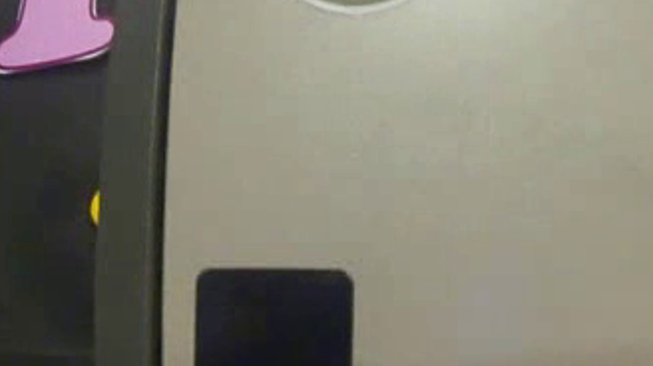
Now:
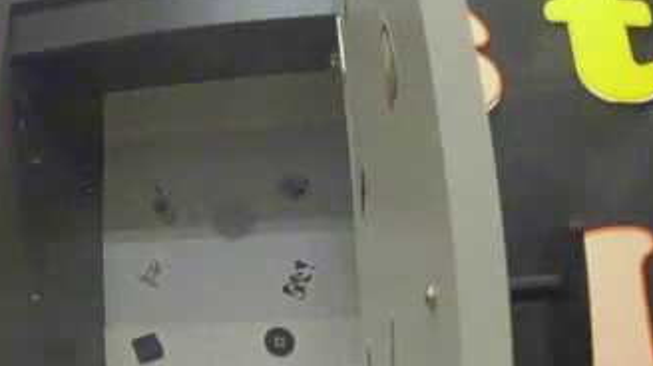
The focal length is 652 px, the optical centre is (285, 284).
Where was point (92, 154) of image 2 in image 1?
hidden
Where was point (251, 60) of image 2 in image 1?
out of view
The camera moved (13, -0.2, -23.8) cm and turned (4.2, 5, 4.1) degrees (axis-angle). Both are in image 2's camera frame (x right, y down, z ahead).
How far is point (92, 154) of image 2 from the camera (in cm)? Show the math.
Same point in image 1: hidden, so can't triangulate
Depth by eye ≈ 81.4 cm
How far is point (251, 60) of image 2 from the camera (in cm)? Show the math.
Same point in image 1: out of view, so can't triangulate
Depth by eye ≈ 72.2 cm
